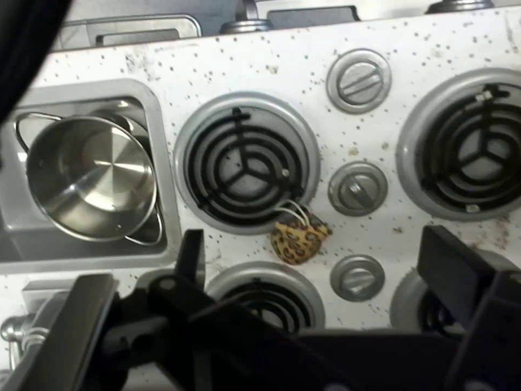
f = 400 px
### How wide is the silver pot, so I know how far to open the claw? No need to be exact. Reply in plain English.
Looks like 0.13 meters.

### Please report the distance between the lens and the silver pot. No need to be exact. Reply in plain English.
It's roughly 0.41 meters from the lens.

